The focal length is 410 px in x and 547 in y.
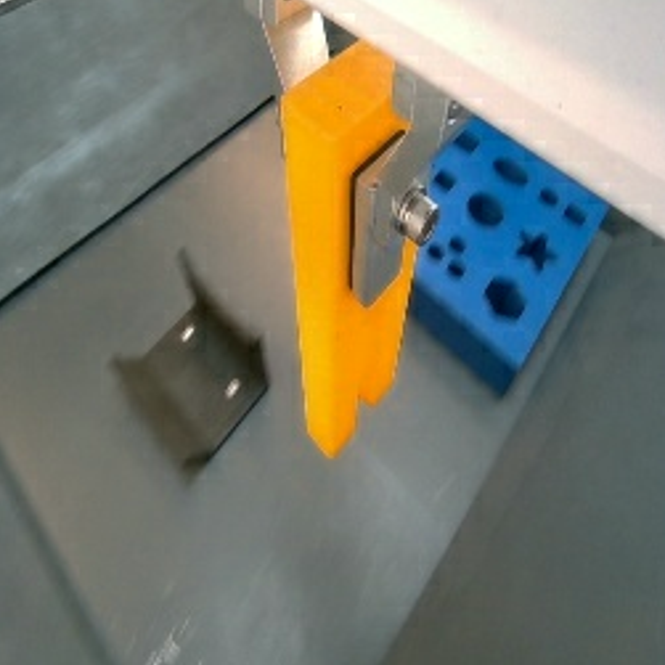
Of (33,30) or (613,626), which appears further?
(33,30)

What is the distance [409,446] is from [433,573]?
0.301ft

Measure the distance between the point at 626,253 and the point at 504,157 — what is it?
16.7cm

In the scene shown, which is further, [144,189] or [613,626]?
[144,189]

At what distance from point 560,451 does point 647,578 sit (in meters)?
0.110

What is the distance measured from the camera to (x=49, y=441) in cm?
40.8

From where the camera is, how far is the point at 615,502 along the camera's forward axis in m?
0.303

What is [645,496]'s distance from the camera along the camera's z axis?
294mm

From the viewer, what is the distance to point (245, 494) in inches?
15.40

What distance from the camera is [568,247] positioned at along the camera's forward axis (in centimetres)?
46.2

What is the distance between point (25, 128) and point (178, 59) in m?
0.203

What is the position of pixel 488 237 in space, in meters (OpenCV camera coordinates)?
(0.176, -0.081, 0.466)

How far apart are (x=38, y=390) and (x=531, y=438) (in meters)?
0.504

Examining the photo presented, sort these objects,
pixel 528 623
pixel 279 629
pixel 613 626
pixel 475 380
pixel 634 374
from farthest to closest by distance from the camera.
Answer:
pixel 475 380 > pixel 634 374 > pixel 279 629 > pixel 528 623 > pixel 613 626

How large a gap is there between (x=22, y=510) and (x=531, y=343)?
49.8 cm

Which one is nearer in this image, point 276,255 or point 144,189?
point 276,255

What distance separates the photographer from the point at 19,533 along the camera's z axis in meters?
0.354

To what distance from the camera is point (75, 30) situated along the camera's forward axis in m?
0.505

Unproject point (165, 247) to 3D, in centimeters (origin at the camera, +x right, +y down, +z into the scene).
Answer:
(-21.1, -8.0, 51.7)

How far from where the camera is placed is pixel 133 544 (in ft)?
1.213

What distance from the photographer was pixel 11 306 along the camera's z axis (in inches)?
18.75

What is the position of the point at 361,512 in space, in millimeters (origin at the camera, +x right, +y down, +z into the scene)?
(27, 126, 386)

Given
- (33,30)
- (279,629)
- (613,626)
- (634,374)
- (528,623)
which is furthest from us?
(33,30)
